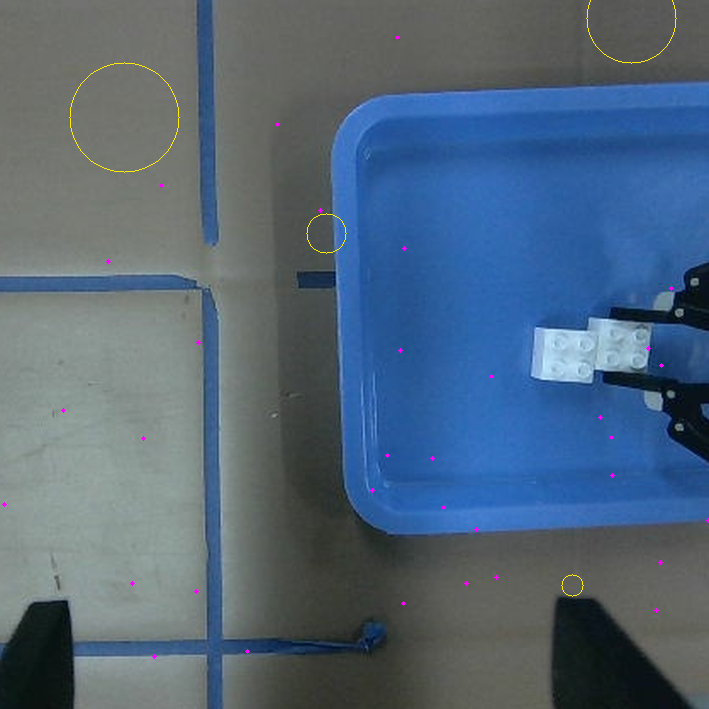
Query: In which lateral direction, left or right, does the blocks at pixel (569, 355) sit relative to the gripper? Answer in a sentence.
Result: The side of the gripper that the blocks at pixel (569, 355) is on is the right.
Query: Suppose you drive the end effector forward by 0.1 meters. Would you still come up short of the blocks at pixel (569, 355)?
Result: Yes.
